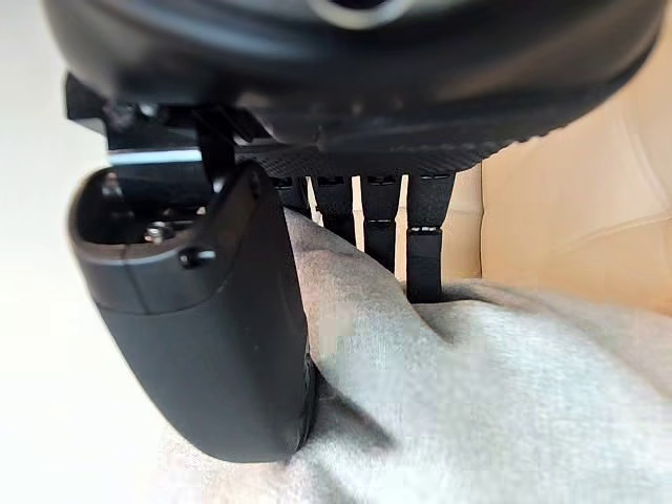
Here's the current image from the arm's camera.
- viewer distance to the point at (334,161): 0.080m
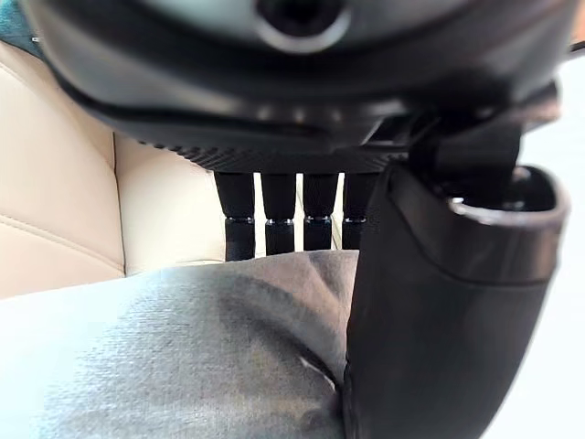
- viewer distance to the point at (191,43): 0.040m
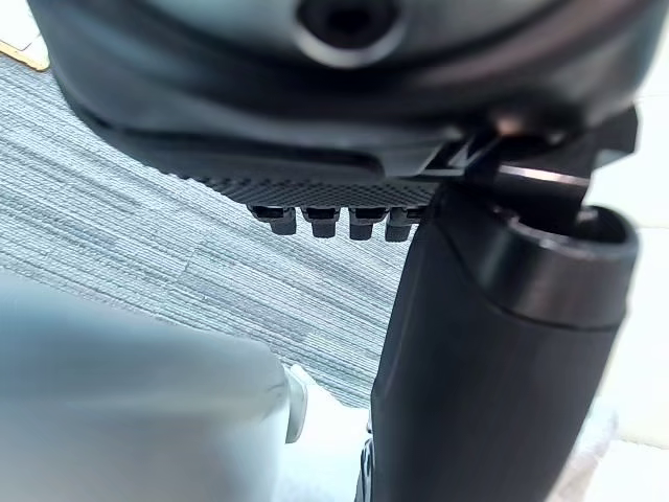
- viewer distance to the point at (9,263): 0.413m
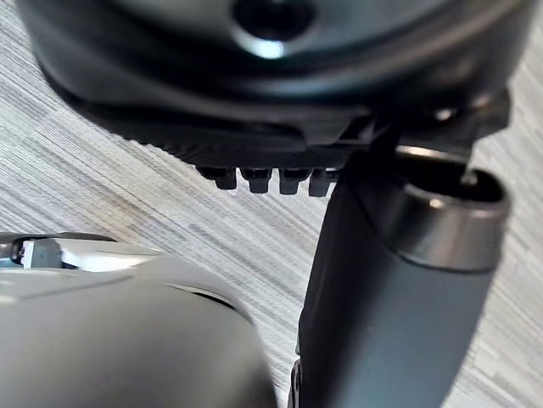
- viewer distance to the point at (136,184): 0.506m
